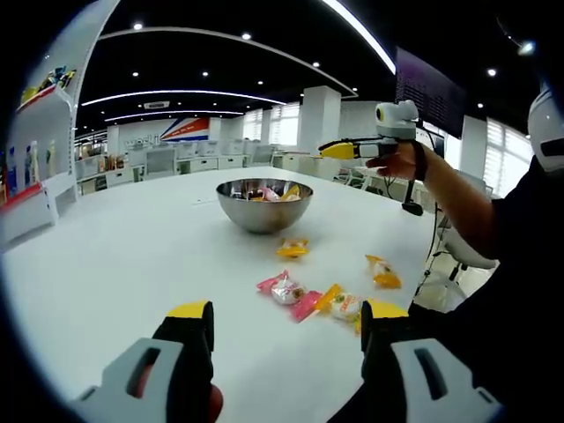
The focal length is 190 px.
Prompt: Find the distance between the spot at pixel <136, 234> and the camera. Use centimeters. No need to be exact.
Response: The camera is 31cm from the spot at pixel <136, 234>.

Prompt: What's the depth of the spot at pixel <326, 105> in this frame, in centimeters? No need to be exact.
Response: It's roughly 382cm from the lens.

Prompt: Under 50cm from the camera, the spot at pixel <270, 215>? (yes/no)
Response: Yes.

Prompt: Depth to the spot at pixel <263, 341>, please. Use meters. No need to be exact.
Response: That's 0.16m.

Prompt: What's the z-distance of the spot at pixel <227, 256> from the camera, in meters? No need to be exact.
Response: I'd estimate 0.30m.

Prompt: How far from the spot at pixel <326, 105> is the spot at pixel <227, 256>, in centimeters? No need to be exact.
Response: The distance is about 454cm.

